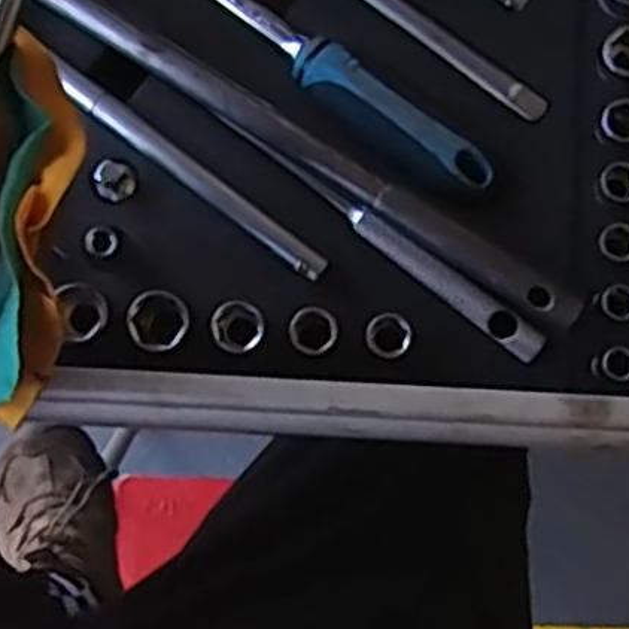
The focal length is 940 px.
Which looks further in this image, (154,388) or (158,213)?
(158,213)

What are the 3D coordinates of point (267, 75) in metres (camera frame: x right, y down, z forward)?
(-0.021, -0.108, 0.424)

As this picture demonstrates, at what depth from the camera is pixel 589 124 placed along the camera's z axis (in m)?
0.42

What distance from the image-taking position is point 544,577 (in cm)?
120.3

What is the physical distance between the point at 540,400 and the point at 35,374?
0.19m

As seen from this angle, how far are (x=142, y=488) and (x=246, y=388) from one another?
69.7 centimetres

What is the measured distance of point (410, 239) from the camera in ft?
1.33

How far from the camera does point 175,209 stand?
1.379 ft

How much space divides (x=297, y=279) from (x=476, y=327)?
81mm

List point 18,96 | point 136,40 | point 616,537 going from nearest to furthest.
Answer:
point 18,96
point 136,40
point 616,537

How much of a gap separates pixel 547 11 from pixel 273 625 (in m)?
0.31

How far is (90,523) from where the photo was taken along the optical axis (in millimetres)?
770

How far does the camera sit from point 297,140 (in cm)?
40.9

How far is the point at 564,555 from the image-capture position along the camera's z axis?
3.923 ft

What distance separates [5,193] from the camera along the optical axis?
0.30m

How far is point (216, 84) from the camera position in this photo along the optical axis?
41.0 centimetres

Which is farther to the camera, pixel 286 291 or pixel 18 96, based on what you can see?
pixel 286 291

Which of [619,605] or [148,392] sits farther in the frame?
[619,605]

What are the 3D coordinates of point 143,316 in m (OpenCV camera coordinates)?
(-0.075, 0.001, 0.416)

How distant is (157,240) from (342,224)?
0.269 feet

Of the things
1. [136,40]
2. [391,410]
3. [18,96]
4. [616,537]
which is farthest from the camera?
[616,537]

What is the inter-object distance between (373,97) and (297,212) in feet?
0.20

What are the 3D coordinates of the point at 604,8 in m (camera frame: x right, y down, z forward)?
(0.131, -0.138, 0.422)
